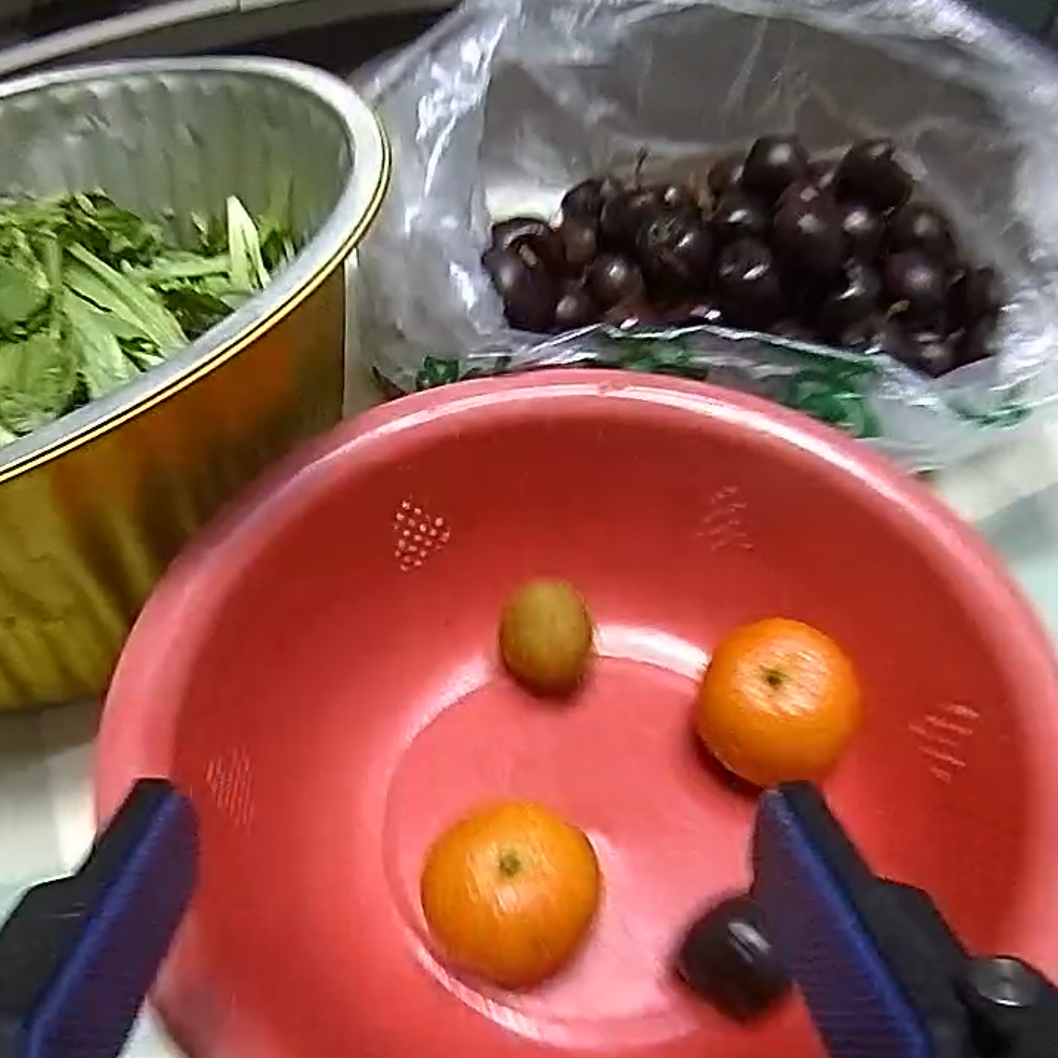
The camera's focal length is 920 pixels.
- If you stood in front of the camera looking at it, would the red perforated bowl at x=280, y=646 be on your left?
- No.
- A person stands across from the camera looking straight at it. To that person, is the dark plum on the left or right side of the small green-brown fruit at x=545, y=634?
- Left.
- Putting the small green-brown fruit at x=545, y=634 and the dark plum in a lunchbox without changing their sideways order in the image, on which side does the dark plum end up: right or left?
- Right.
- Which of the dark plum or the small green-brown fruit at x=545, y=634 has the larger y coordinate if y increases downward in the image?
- The dark plum.
